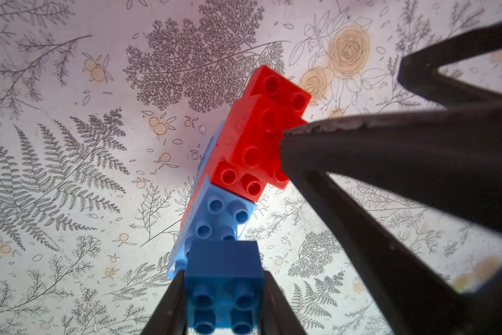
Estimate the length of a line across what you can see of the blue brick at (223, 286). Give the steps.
Actual size ≈ 3.0 cm
Edges: (185, 286), (262, 286)
Apparent size = 262 − 185 = 77 px
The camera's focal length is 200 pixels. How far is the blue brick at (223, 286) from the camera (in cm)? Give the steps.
Depth = focal length × actual size / apparent size = 200 × 3.0 / 77 = 7.8 cm
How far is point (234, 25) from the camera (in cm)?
14.9
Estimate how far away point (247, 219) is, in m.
0.10
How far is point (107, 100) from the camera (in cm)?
15.2
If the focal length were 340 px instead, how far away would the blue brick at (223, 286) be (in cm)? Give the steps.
Depth = focal length × actual size / apparent size = 340 × 3.0 / 77 = 13.2 cm
